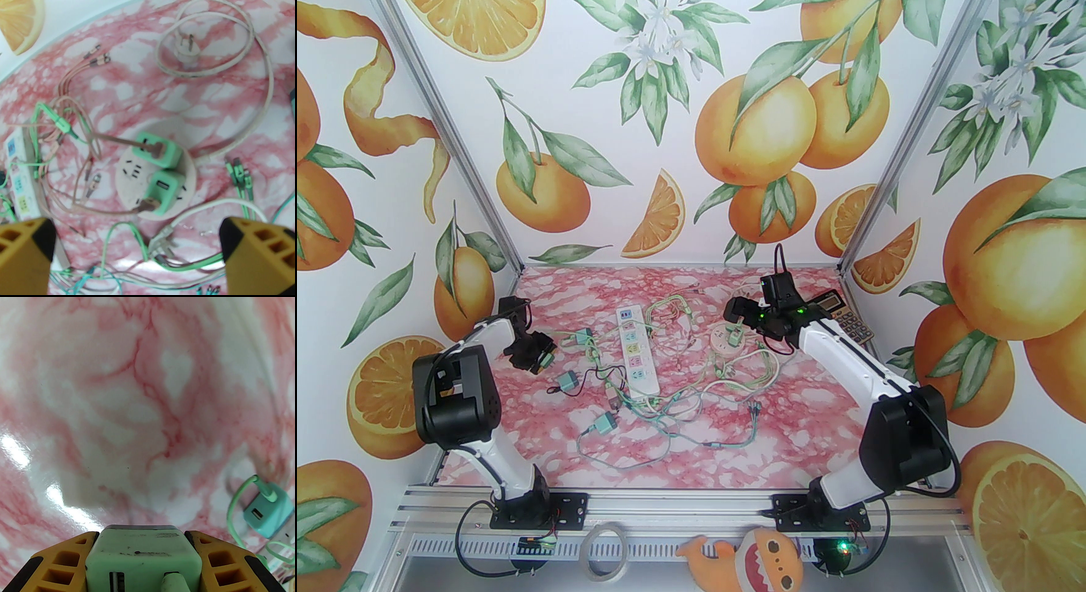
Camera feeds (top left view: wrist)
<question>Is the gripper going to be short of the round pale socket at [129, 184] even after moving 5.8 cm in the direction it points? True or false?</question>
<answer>true</answer>
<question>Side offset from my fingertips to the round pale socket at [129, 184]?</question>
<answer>0.5 in left</answer>
